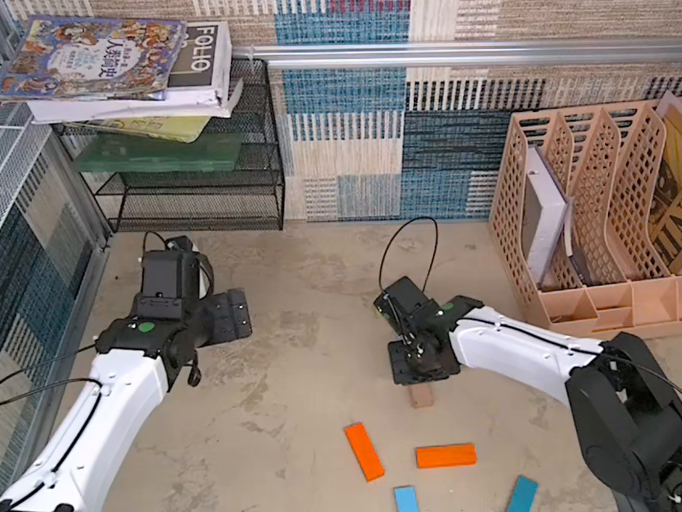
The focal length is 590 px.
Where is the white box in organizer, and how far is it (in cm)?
(543, 206), 96.3 cm
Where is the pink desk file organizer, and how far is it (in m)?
(582, 250), 1.150 m
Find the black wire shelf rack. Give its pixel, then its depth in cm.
(136, 201), 121.1 cm
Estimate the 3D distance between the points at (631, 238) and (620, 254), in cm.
5.0
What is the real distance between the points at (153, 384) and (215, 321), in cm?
21.6
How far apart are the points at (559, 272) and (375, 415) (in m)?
0.441
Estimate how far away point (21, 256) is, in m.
0.992
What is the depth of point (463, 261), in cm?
116.9
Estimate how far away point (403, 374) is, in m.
0.887
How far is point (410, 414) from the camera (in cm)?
95.8
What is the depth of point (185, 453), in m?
0.925
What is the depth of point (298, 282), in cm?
114.8
